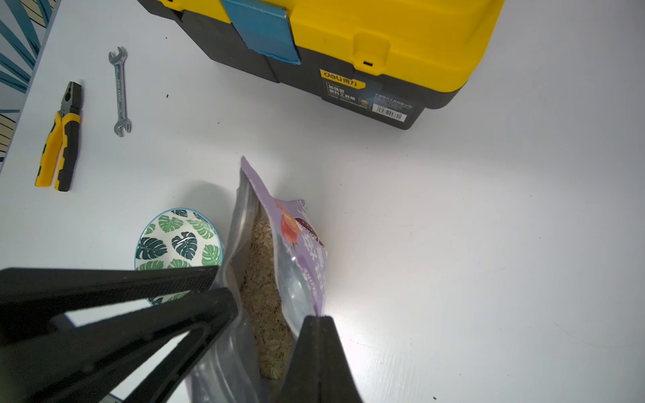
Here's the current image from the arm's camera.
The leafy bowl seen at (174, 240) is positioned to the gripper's left.
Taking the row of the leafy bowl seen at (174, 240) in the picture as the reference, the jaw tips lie below it.
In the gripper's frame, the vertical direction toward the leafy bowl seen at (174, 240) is down.
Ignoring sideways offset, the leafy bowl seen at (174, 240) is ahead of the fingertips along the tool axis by 20.3 cm.
